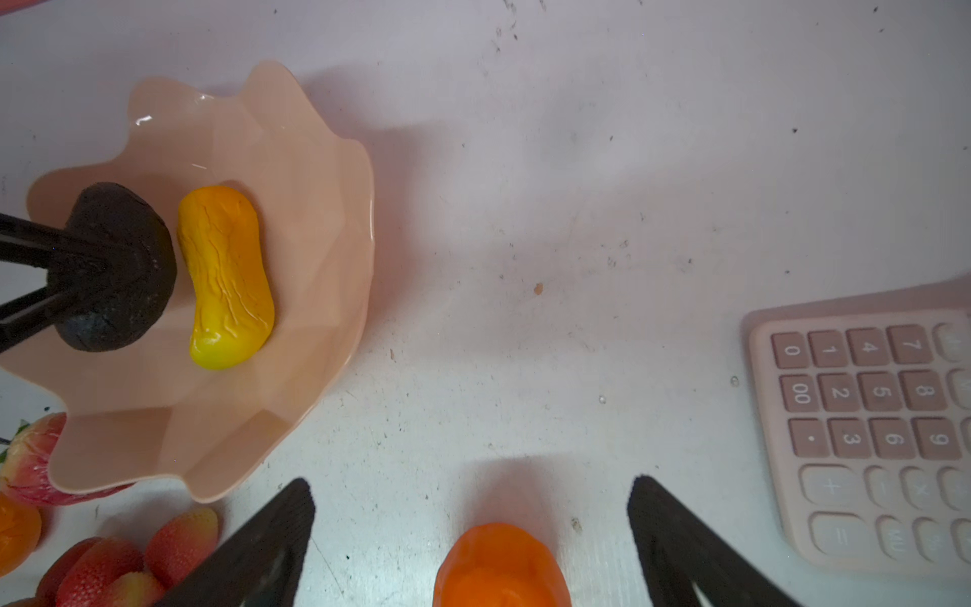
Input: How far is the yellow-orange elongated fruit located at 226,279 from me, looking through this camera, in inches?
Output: 8.5 in.
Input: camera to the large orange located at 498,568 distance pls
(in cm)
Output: 15.8 cm.
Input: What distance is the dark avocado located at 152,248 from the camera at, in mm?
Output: 212 mm.
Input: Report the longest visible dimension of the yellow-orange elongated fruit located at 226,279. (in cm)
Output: 11.5 cm.
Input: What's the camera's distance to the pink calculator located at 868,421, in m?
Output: 0.176 m.
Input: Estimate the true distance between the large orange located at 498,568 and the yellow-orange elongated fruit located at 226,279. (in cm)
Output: 22.0 cm.
